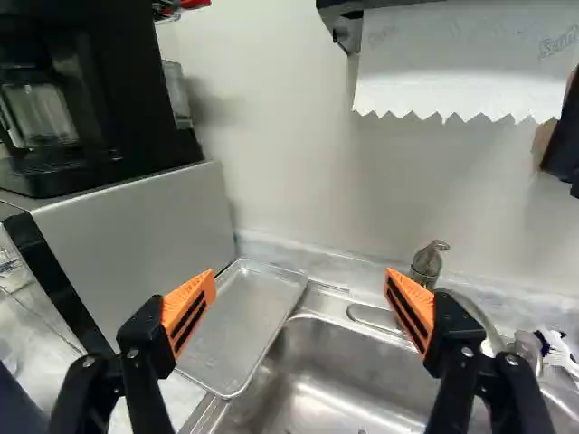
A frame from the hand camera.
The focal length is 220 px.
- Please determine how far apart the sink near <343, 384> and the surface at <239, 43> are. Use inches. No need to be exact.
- 32 inches
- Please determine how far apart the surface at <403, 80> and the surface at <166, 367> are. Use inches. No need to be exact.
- 13 inches
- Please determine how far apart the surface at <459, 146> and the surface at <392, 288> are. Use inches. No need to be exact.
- 15 inches
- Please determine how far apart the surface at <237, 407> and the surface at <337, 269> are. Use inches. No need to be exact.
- 14 inches
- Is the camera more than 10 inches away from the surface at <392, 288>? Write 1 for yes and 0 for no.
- 0
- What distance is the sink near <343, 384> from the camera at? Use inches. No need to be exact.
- 20 inches
